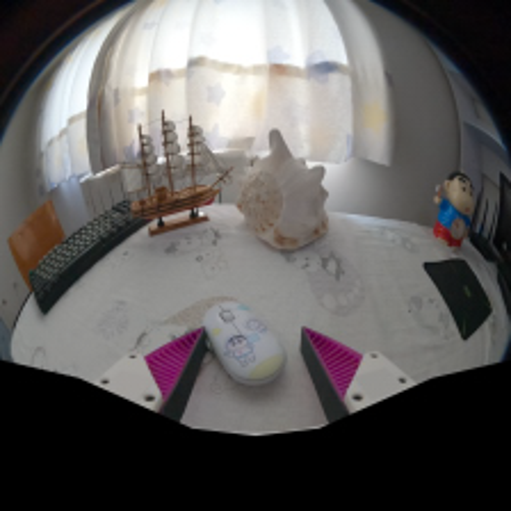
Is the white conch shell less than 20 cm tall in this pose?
Yes
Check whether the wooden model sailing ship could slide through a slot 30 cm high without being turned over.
Yes
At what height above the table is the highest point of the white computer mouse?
About 2.9 cm
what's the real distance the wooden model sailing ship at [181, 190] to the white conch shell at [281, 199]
About 20.0 cm
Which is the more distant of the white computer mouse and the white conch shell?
The white conch shell
